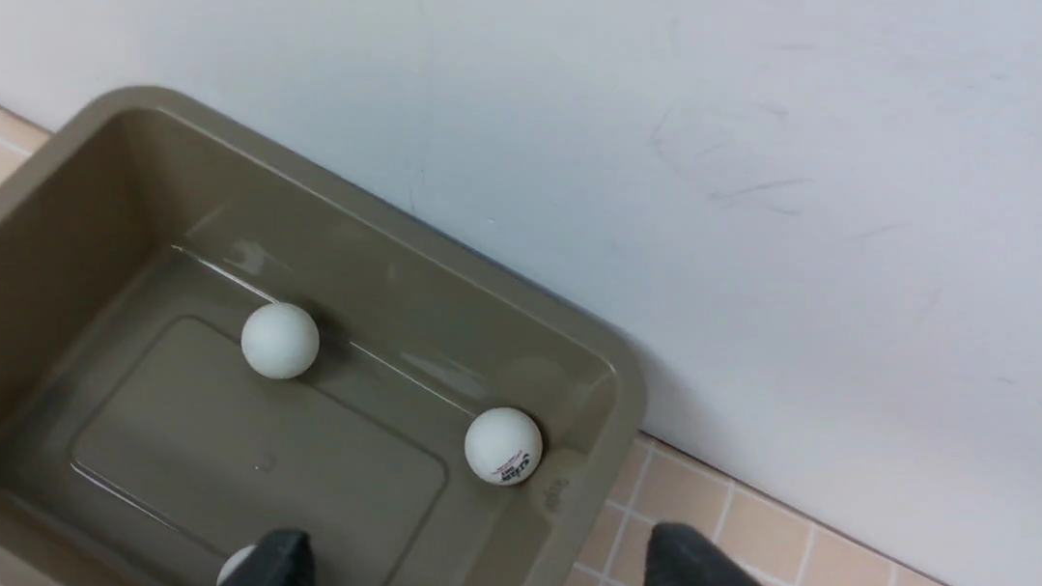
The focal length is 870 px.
Prompt: Quick check: width of the ball seen at (281, 329)? Use cm. Just the number.
Response: 4.0

Prompt: What's the range from the camera to the ball seen at (281, 329)? Use cm. Just the number.
Response: 44.9

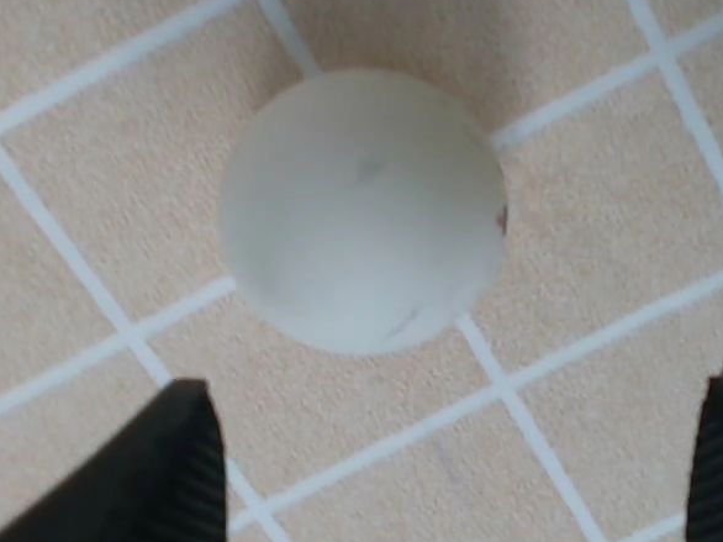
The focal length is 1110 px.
Prompt: What's the range from the camera to the ball seen at (364, 210)? Use cm. Just the number.
Response: 13.1

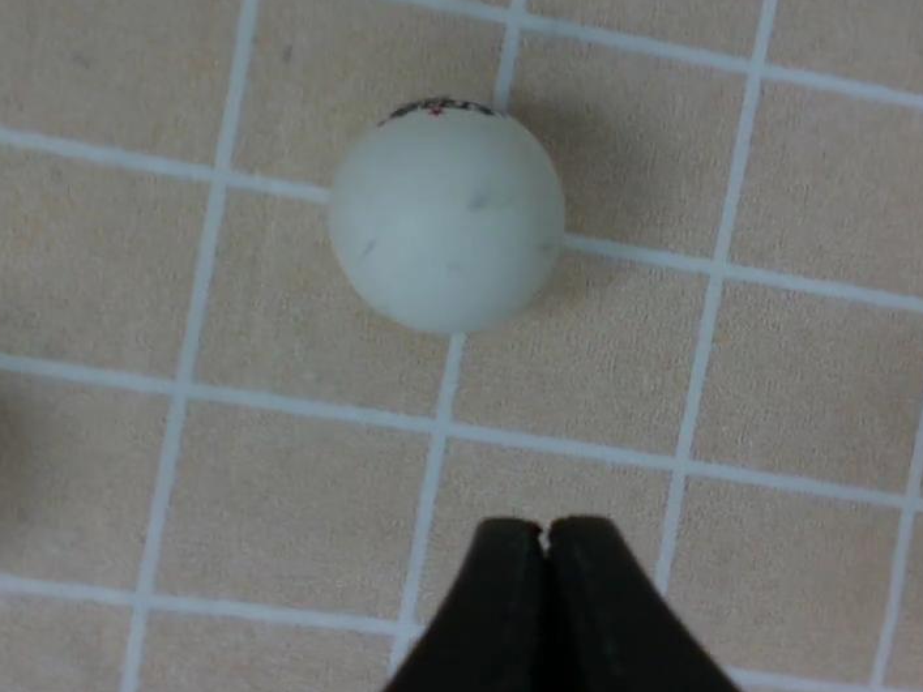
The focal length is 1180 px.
Prompt: What's the range from the camera to the ball seen at (448, 208)? Use cm. Just the number.
Response: 18.3

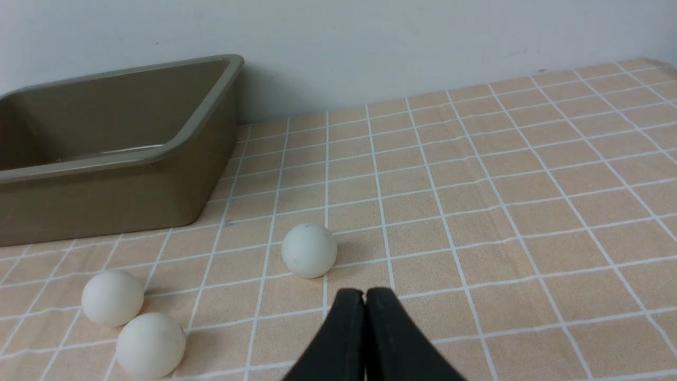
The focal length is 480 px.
Prompt: What's the range from the camera to the ball seen at (309, 244)? Use cm. Just the number.
Response: 33.0

